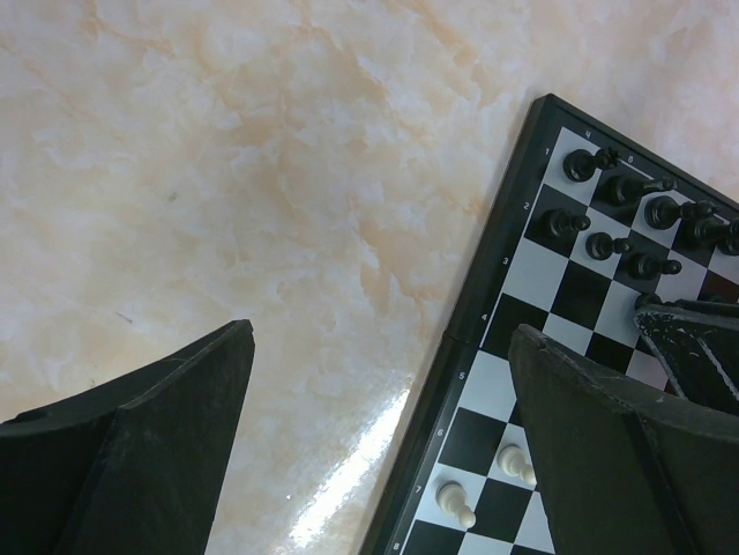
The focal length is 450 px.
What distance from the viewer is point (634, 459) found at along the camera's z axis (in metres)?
0.075

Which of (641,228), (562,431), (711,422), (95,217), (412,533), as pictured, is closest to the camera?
(711,422)

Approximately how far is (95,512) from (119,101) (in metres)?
0.192

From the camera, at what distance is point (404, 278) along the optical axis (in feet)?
0.796

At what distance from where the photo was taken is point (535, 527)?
0.254 m

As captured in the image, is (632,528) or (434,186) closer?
(632,528)

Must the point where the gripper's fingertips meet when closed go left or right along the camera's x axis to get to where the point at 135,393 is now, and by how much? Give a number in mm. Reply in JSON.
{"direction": "left", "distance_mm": 48}

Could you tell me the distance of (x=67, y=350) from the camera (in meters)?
0.204

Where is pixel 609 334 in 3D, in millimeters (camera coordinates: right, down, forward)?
(135, 32, 258)

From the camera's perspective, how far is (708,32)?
28.4cm

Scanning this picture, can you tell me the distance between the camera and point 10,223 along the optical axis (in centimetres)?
19.5

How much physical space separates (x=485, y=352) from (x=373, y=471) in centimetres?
8.9

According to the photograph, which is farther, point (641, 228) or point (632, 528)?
point (641, 228)

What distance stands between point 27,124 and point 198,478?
181 mm

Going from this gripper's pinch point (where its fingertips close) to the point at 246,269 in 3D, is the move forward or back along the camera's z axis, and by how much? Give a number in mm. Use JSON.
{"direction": "forward", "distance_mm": 73}

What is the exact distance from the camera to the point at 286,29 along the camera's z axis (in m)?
0.220

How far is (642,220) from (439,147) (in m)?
0.127

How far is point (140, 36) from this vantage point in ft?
0.668

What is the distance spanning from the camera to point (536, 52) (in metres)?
0.255

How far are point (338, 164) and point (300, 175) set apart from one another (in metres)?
0.020

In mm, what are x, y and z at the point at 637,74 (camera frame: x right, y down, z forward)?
(161, -125, 273)

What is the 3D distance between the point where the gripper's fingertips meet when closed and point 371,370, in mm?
97

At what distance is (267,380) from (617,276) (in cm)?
20.3

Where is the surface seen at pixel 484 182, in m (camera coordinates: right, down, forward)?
(0.061, -0.054, 0.251)

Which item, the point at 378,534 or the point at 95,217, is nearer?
the point at 95,217

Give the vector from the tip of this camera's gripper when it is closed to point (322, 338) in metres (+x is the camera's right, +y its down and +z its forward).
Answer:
(-0.028, 0.012, 0.084)

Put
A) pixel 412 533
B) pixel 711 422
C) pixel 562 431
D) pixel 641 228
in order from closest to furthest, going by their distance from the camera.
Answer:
1. pixel 711 422
2. pixel 562 431
3. pixel 412 533
4. pixel 641 228
